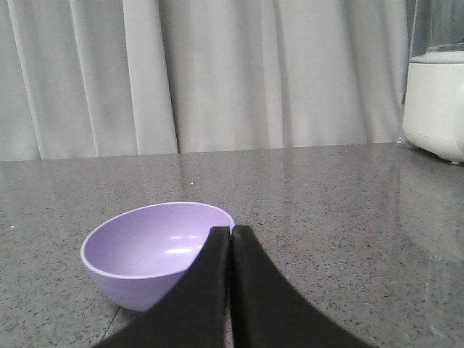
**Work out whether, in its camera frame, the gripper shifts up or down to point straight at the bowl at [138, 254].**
down

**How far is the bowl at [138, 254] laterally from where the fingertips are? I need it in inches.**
3.5 inches left

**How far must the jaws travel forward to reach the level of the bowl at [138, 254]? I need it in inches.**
roughly 7.9 inches

